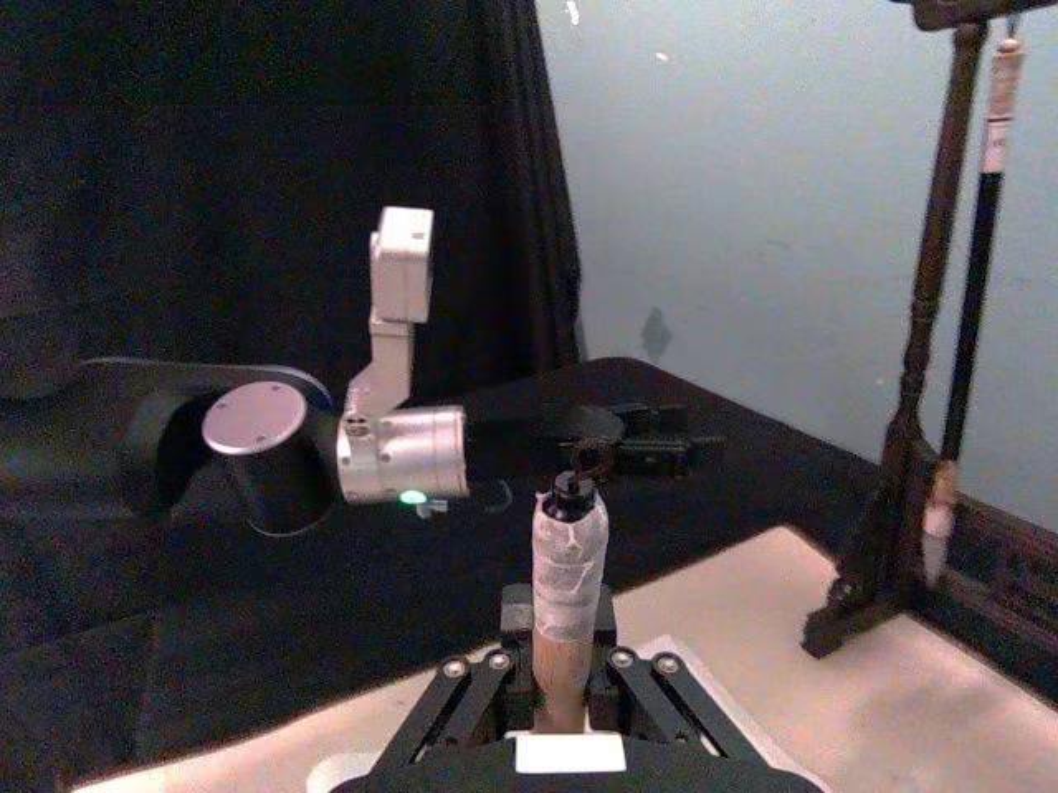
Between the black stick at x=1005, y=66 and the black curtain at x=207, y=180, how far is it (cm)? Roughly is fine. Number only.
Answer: 77
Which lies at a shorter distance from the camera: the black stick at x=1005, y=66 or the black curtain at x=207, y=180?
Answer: black stick
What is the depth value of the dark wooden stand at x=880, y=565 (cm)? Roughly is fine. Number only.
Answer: 38
